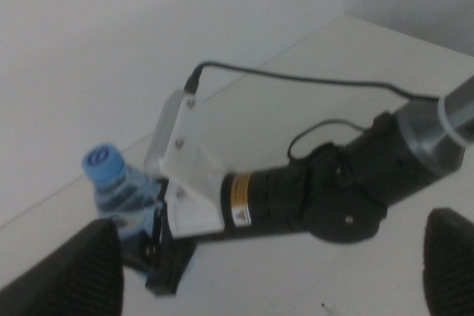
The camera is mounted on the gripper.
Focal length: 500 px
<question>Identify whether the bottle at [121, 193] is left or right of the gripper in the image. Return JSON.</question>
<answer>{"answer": "left"}</answer>
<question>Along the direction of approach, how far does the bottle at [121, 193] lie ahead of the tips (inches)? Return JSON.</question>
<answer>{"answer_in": 10.7}</answer>
